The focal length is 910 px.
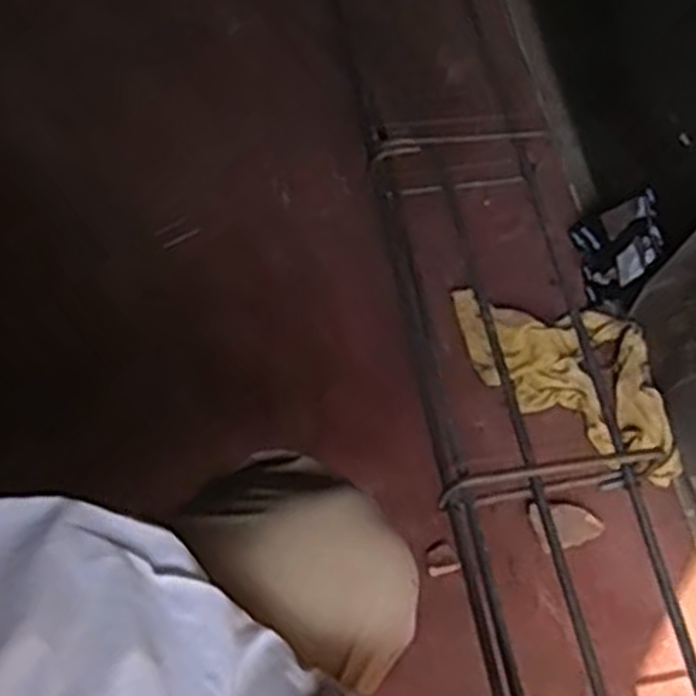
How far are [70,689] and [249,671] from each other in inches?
3.14

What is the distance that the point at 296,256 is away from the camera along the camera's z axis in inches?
38.61

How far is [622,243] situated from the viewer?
93.6 cm

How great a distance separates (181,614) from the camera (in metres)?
0.38

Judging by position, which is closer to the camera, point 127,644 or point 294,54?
point 127,644

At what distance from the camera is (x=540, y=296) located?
101.1cm

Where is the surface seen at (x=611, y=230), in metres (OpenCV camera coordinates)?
(0.271, -0.122, 0.949)

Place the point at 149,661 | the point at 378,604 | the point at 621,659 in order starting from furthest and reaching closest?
the point at 621,659, the point at 378,604, the point at 149,661

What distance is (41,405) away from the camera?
36.52 inches

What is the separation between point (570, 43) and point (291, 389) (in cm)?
51.8

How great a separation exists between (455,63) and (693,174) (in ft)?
1.12

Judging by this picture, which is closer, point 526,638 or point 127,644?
point 127,644

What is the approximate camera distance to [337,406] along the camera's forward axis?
3.017ft

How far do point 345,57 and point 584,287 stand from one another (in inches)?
14.08

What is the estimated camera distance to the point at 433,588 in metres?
0.83

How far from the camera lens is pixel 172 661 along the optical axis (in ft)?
1.22

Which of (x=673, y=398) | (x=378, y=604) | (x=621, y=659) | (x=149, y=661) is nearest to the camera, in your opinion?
(x=149, y=661)

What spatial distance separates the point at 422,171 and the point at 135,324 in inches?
14.74

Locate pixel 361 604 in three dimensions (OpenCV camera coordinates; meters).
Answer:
(0.006, 0.130, 0.478)

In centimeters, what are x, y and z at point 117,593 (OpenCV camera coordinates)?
(-9.3, 9.8, 37.1)

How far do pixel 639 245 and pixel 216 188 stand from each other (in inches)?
17.37

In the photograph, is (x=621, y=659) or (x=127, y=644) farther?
(x=621, y=659)

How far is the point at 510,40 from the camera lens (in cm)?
114.3
